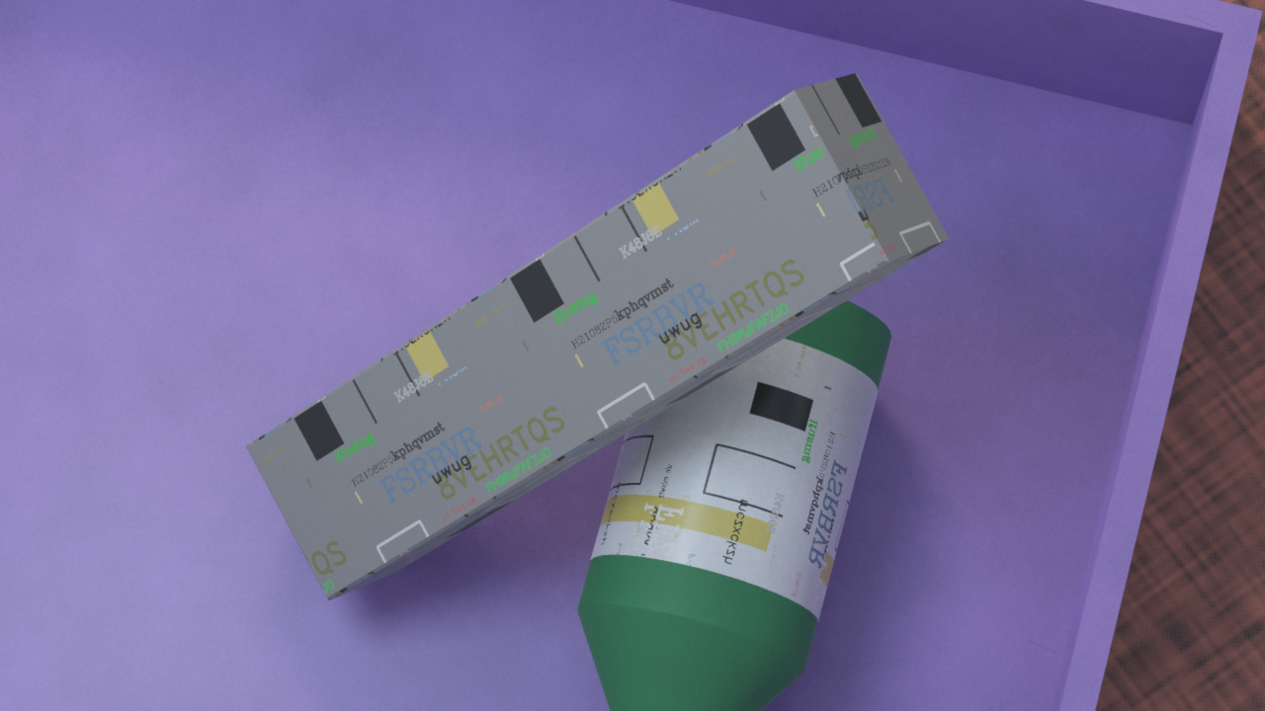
At what distance from the camera does the box near (600, 334) appear? Use cm. -> around 87.8 centimetres
At what distance from the camera does pixel (675, 684) appear? Use cm. -> around 90.2 centimetres
At what distance from the camera does pixel (588, 250) appear? Use cm. -> around 87.5 centimetres
At what distance from the camera does pixel (434, 676) appear? Use cm. -> around 95.5 centimetres
At what distance from the camera does pixel (414, 188) appear? Use cm. -> around 99.0 centimetres
At what distance from the camera does pixel (90, 528) appear? Use cm. -> around 96.9 centimetres
Estimate how far from the lens pixel (924, 489) is. Use cm. -> around 96.3 centimetres
What depth does the camera see pixel (330, 625) at? Use cm. -> around 96.0 centimetres
